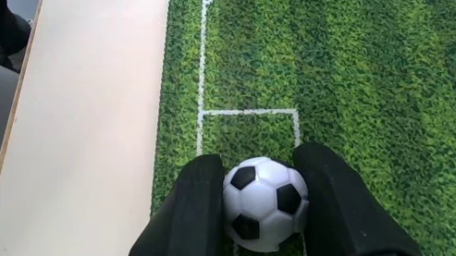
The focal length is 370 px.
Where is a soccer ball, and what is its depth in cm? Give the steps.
Position in the image: (265, 202)
Endpoints: (265, 157), (265, 252)
Span in pixels = 252 - 157 = 95 px
True span ≈ 2.2 cm
Distance = focal length × true span / span in pixels = 370 × 2.2 / 95 = 8.6 cm
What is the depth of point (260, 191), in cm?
8.0
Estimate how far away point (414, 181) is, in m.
0.101
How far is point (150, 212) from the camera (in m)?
0.104
